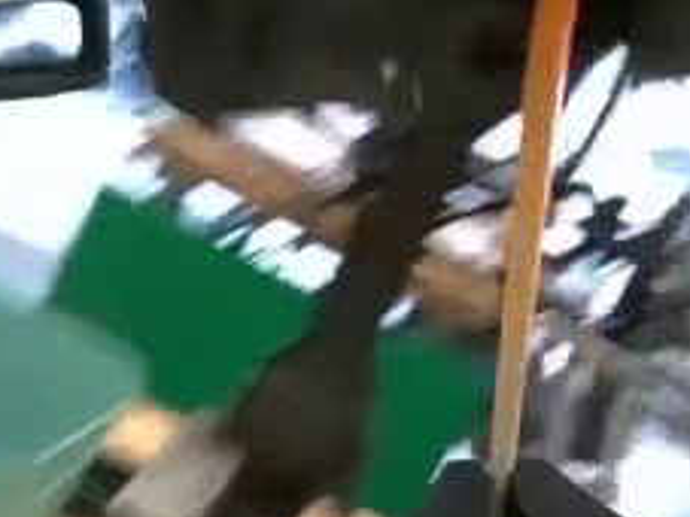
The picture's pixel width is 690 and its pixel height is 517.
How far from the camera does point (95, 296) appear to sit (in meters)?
1.926

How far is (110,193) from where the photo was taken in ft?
6.279

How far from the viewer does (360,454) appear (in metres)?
0.602

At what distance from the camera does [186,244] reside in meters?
1.874

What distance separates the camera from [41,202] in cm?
349.4

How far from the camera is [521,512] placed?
0.090m

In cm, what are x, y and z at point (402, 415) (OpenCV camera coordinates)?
(10.9, 29.2, 181.3)

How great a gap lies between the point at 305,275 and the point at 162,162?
0.366m

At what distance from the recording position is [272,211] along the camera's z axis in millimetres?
1972

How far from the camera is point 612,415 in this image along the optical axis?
2314 millimetres

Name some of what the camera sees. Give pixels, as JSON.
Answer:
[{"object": "orange-handled spoon", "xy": [548, 114]}]

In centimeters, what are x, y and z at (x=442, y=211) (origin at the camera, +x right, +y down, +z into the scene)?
(5.8, -2.7, 57.8)
